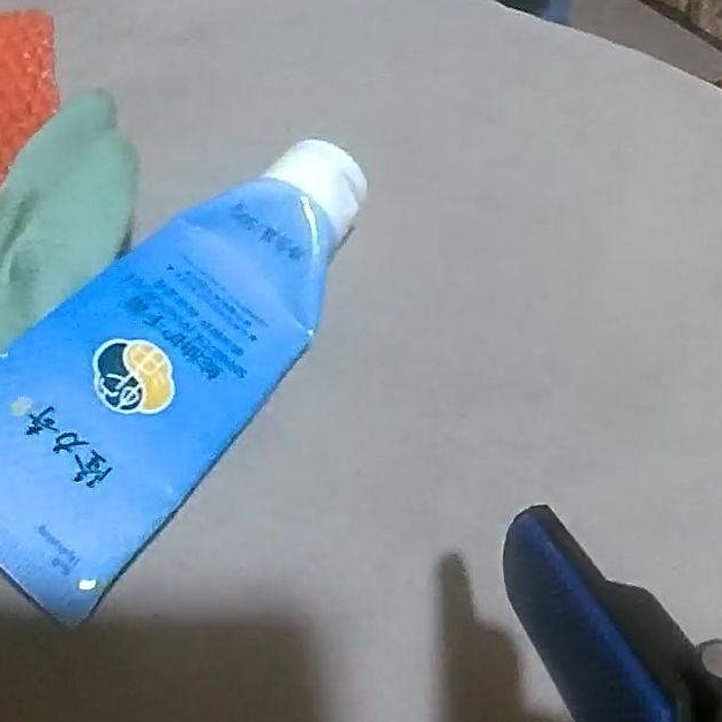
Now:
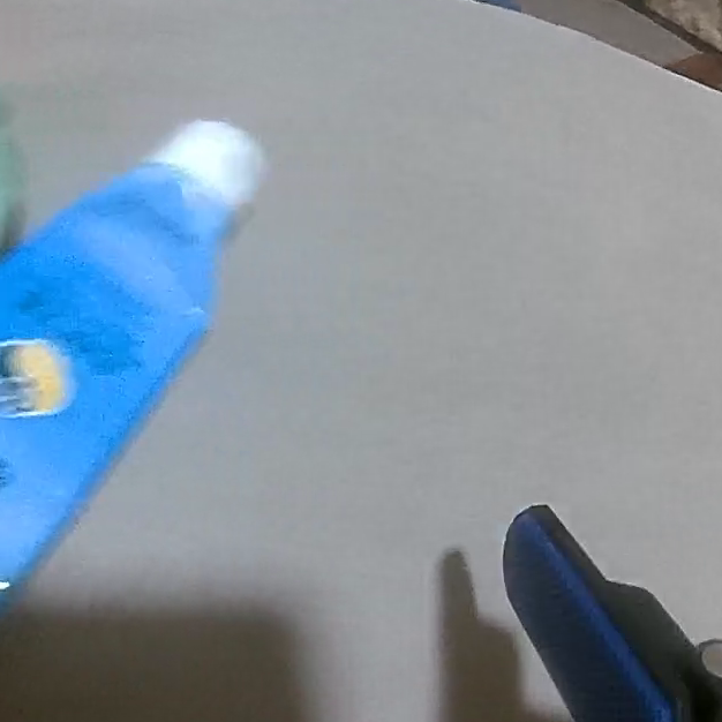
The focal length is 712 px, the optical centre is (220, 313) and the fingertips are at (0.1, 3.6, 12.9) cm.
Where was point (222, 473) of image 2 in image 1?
[317, 476]
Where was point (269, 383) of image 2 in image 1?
[364, 393]
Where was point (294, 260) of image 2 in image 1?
[389, 276]
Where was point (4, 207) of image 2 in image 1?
[127, 209]
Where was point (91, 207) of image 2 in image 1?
[198, 216]
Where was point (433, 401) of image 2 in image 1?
[514, 415]
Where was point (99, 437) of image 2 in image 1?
[203, 436]
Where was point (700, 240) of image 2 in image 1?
out of view
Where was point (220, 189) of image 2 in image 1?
[330, 207]
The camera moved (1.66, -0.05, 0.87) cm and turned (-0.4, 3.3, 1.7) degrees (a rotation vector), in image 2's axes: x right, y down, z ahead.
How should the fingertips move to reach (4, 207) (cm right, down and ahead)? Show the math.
In image 1: (127, 209)
Lens distortion: too large to triangulate
Depth ≈ 17.0 cm
Right of the camera ≈ -5.4 cm
Down from the camera ≈ -2.7 cm
From the fingertips = (right, down, depth) - fingertips = (-5.4, -2.7, 17.0) - (0.1, 3.6, 12.9) = (-5.5, -6.3, 4.1) cm
Between the fingers? no
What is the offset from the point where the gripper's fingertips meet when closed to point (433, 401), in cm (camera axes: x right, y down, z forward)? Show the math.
In image 1: (514, 415)
Lens distortion: too large to triangulate
Depth ≈ 16.0 cm
Right of the camera ≈ 5.0 cm
Down from the camera ≈ 2.1 cm
From the fingertips = (right, down, depth) - fingertips = (5.0, 2.1, 16.0) - (0.1, 3.6, 12.9) = (4.9, -1.5, 3.1) cm
Between the fingers? no
